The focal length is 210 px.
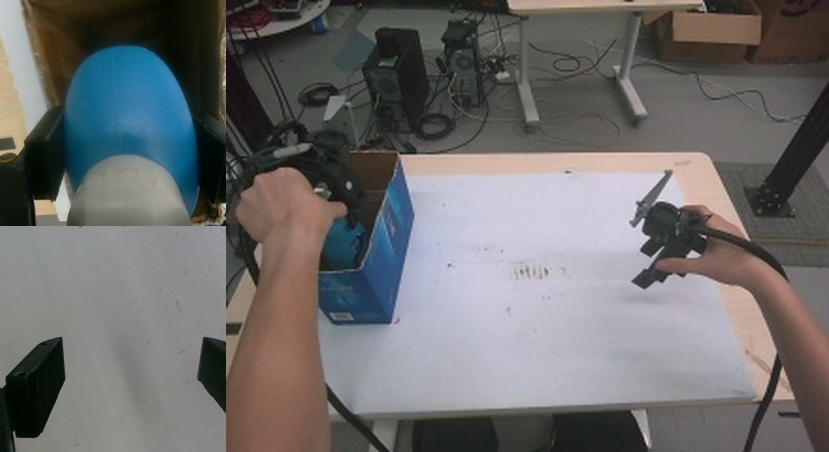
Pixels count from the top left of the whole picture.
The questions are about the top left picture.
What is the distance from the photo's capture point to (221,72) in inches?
4.20

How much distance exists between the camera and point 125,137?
7.4 cm

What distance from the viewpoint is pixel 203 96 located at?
0.427ft

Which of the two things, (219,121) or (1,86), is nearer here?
(219,121)

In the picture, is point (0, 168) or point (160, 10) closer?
point (0, 168)

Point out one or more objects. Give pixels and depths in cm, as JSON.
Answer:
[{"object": "blue bulb", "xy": [126, 117], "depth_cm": 7.6}]

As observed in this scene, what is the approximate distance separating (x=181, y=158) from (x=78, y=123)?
4.2 centimetres

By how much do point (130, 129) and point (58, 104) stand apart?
0.058m

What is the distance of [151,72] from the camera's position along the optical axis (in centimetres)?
8.7

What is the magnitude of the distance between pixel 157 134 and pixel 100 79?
0.032 m

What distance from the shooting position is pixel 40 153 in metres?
0.072

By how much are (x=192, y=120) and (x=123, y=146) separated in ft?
0.127

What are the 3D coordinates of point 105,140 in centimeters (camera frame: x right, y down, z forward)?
(-0.3, 1.0, 7.5)

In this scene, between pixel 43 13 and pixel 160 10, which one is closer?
pixel 43 13

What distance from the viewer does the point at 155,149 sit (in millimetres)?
74

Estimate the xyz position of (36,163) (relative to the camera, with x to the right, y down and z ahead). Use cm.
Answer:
(-2.8, 1.8, 7.3)

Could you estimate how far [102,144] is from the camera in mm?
75

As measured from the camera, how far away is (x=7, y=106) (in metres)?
0.322
